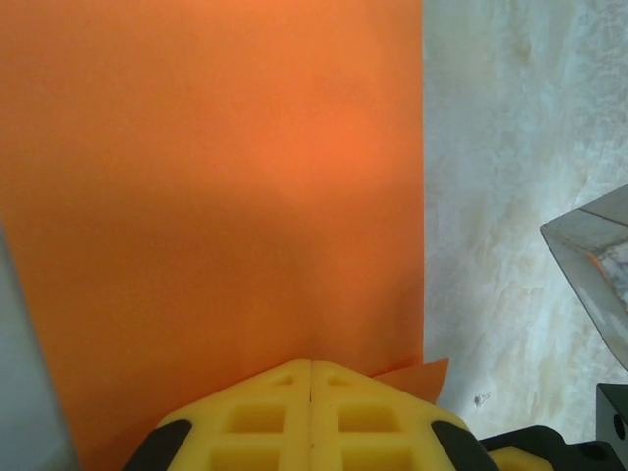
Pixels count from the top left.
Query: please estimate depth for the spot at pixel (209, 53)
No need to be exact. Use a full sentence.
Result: The spot at pixel (209, 53) has a depth from the camera of 73 millimeters.
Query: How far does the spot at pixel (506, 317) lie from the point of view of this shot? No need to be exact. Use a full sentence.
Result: Seen from the camera, the spot at pixel (506, 317) lies at a depth of 180 millimeters.
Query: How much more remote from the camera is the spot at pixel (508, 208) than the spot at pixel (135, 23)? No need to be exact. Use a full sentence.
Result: Along the viewing axis, the spot at pixel (508, 208) lies beyond the spot at pixel (135, 23) by 106 millimeters.
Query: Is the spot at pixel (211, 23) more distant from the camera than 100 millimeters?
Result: Nope
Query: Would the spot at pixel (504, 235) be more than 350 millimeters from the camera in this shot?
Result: Nope
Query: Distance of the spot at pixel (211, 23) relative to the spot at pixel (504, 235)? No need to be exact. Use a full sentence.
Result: The actual distance between the spot at pixel (504, 235) and the spot at pixel (211, 23) is close to 149 millimeters.
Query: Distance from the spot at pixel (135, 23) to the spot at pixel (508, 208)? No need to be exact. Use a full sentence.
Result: The actual distance between the spot at pixel (508, 208) and the spot at pixel (135, 23) is close to 160 millimeters.
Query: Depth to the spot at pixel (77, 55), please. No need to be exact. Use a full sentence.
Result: The spot at pixel (77, 55) appears at a camera distance of 60 millimeters.
